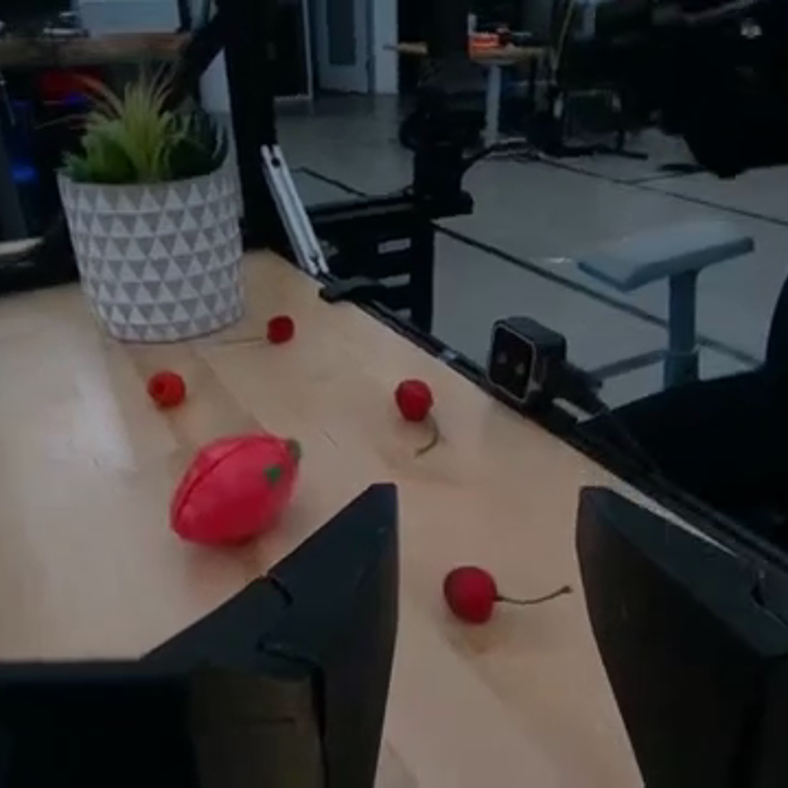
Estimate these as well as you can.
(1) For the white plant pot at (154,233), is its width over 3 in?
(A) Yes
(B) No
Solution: A
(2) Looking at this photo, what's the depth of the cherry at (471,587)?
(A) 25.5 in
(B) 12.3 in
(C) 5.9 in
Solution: B
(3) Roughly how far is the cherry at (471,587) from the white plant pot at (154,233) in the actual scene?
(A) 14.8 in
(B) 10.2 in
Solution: A
